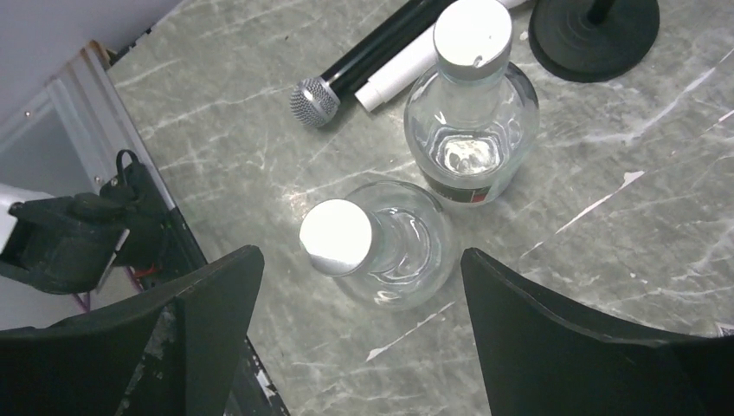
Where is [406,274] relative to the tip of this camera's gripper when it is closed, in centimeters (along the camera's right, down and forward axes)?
(2.6, 2.3, 8.3)

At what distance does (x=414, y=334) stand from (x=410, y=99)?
0.762 ft

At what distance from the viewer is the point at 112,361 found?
6.7 centimetres

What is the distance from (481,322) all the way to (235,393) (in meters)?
0.387

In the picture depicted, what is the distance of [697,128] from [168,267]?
57.1 cm

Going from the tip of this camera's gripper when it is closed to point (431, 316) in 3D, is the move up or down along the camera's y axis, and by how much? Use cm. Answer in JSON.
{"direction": "down", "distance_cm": 9.2}

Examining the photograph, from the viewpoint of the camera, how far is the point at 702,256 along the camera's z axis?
0.331 meters

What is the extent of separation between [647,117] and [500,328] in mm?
359

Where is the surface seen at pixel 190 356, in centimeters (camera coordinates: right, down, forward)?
(-4.7, 3.8, 9.5)

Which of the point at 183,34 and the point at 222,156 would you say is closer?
the point at 222,156

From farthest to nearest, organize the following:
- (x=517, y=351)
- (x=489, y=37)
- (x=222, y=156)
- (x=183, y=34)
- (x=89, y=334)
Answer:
(x=183, y=34), (x=222, y=156), (x=489, y=37), (x=517, y=351), (x=89, y=334)

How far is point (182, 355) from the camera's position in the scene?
91 mm

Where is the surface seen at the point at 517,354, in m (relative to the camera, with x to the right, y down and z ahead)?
(0.035, 0.035, 0.090)

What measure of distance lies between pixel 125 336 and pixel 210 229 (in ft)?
1.325

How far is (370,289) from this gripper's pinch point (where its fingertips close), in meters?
0.103

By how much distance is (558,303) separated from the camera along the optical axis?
0.286 feet

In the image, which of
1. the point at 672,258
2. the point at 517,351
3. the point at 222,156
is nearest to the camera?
the point at 517,351

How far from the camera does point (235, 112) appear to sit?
458 mm

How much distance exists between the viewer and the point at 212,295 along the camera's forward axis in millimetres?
106

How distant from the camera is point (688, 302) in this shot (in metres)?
0.329

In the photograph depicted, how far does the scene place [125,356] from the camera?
7.0cm

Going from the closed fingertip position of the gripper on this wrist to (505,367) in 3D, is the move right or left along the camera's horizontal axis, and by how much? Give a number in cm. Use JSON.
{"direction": "right", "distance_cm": 4.1}

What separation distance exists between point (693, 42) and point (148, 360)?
48.4cm

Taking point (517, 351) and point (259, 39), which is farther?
point (259, 39)

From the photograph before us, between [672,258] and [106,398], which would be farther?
[672,258]

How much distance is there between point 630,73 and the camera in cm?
36.2

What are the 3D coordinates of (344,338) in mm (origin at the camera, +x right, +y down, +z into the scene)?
(-30, 139, 394)
